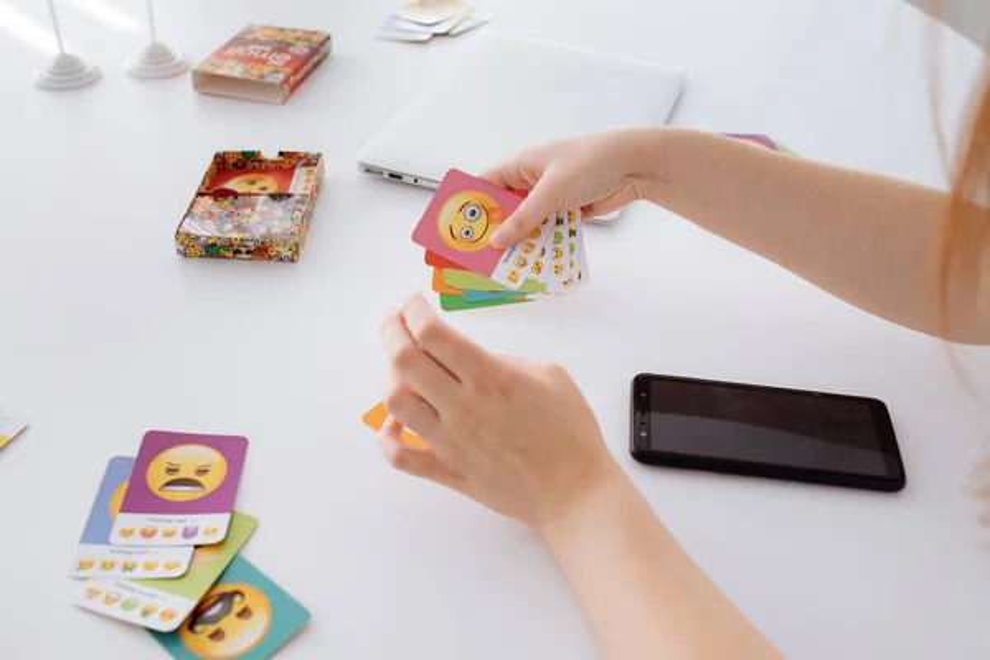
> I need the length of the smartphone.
160 mm.
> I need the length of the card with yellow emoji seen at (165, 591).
97 mm.
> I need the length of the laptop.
258 mm.
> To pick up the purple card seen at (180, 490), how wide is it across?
70 mm.
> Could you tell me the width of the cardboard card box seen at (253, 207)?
83 mm.
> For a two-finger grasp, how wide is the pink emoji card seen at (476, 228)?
56 mm.
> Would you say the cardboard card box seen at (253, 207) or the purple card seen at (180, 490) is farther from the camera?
The cardboard card box.
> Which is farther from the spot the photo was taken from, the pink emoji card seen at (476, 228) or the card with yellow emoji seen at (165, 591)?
The pink emoji card.
